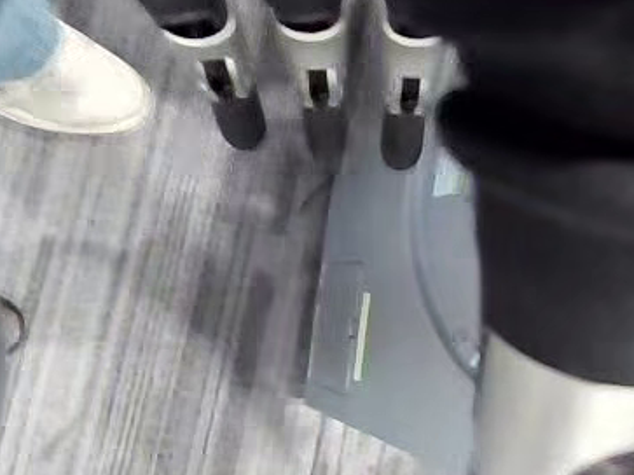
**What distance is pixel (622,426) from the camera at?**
2.9 in

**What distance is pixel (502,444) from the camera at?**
3.6 in

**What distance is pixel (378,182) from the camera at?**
22.9 in

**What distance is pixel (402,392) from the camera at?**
18.0 in

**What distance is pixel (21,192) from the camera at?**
22.4 in

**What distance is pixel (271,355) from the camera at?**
25.9 in

